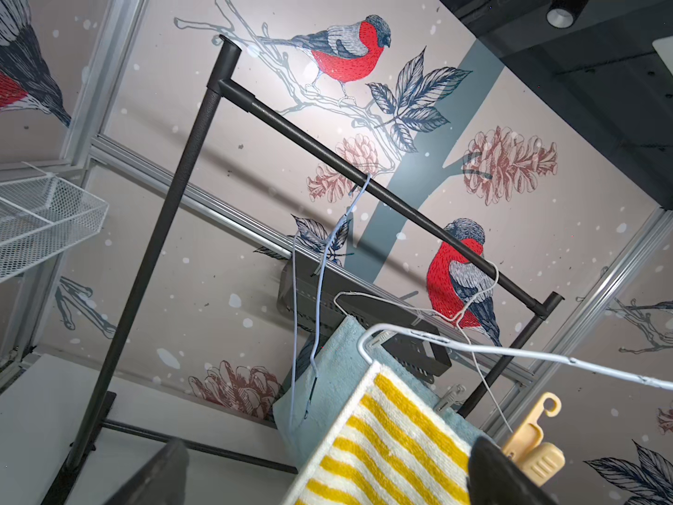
Q1. Should a helper move the black rack at (220,86) left or right, as seen here, to put it in line with the gripper?
a. right b. left
A1. a.

Q2. To get to the black rack at (220,86), what vertical direction in the photo does the striped towel at (378,500) need to move in?
a. down b. up
A2. b.

Q3. To reach the striped towel at (378,500), does the black rack at (220,86) need to go left or right, judging by the image?
a. right b. left
A3. a.

Q4. Moving the striped towel at (378,500) so it sits at the black rack at (220,86): farther from the camera, or closer to the camera?
a. farther b. closer
A4. a.

